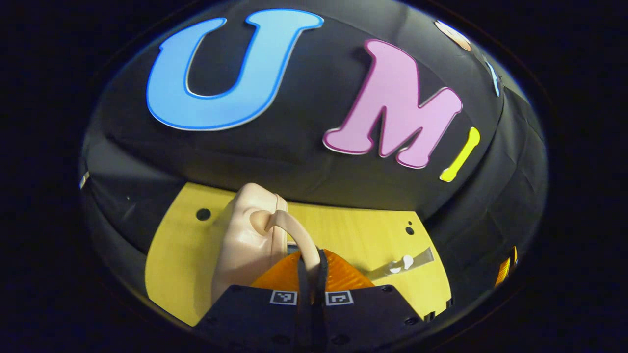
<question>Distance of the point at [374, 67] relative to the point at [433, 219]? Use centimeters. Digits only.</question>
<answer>112</answer>
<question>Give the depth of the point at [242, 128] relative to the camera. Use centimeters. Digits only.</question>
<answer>27</answer>
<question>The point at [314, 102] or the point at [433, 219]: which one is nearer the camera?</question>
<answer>point at [314, 102]</answer>
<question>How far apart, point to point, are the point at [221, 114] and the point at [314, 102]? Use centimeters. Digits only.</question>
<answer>17</answer>
